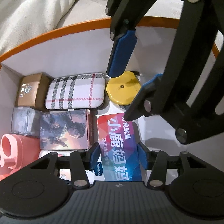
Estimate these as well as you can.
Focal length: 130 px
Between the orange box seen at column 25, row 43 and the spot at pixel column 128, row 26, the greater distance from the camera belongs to the orange box seen at column 25, row 43.
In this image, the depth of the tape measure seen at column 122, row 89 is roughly 16.9 centimetres.
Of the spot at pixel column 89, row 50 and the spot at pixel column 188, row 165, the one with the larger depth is the spot at pixel column 89, row 50.
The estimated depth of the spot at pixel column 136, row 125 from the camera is 17.7 centimetres.
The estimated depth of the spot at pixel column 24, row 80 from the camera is 19.0 centimetres.
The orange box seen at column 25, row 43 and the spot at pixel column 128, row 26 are 13.0 centimetres apart.
